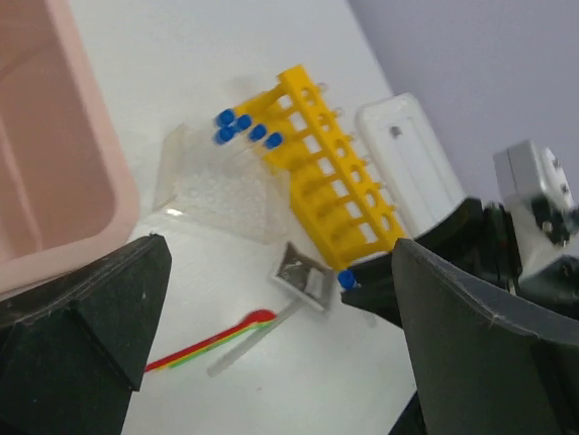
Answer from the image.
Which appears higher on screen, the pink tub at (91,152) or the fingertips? The pink tub at (91,152).
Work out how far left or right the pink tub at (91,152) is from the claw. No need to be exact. 10 centimeters to the left.
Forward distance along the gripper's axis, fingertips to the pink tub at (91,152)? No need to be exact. Approx. 8 centimeters.
